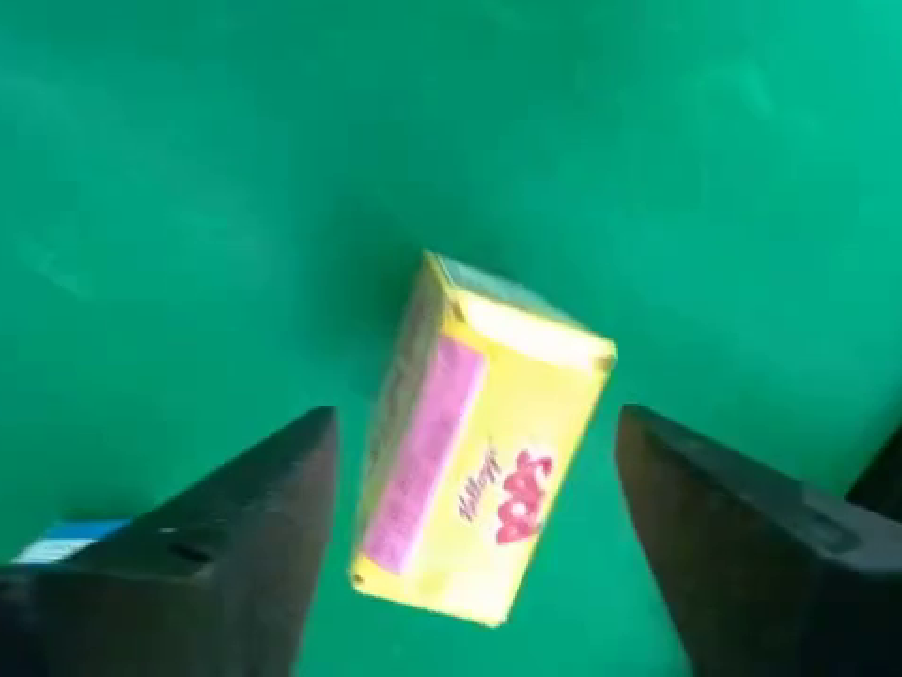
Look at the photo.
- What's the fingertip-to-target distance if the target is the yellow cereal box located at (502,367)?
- 0.9 inches
